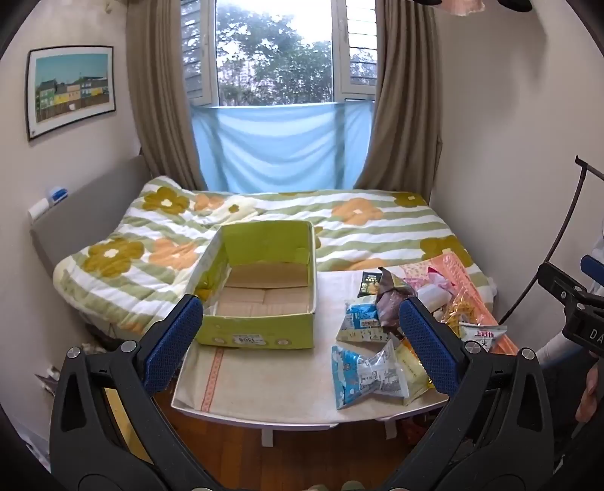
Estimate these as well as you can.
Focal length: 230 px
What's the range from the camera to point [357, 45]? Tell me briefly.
The picture puts point [357, 45] at a depth of 123.4 centimetres.
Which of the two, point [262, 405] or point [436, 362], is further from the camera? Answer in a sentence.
As for point [262, 405] and point [436, 362], the farther away is point [262, 405].
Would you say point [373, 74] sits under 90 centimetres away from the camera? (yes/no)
No
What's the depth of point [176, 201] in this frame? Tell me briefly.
In camera coordinates, point [176, 201] has a depth of 128.7 centimetres.
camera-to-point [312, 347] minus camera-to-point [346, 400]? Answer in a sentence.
The difference in camera distance, point [312, 347] minus point [346, 400], is 11.0 centimetres.
